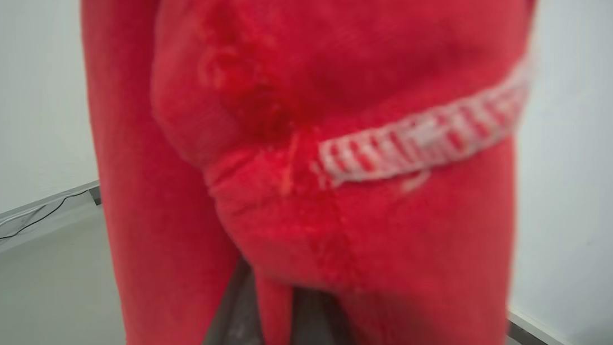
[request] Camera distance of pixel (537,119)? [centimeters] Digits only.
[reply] 41.9
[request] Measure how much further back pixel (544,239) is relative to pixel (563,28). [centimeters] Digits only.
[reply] 8.4
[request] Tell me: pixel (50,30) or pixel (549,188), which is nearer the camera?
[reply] pixel (549,188)
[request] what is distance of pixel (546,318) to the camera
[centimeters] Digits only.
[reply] 48.2
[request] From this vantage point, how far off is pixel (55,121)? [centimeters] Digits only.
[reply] 64.0
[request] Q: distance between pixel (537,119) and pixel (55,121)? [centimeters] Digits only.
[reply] 100.1
